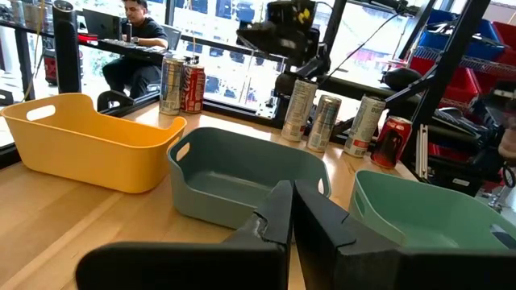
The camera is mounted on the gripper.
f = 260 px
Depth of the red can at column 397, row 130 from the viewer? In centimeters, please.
About 63.7 centimeters.

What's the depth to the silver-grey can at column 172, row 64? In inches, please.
About 25.9 inches.

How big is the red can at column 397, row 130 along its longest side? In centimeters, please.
About 13.2 centimeters.

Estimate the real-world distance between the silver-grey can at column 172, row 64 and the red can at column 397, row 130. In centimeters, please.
About 58.1 centimeters.

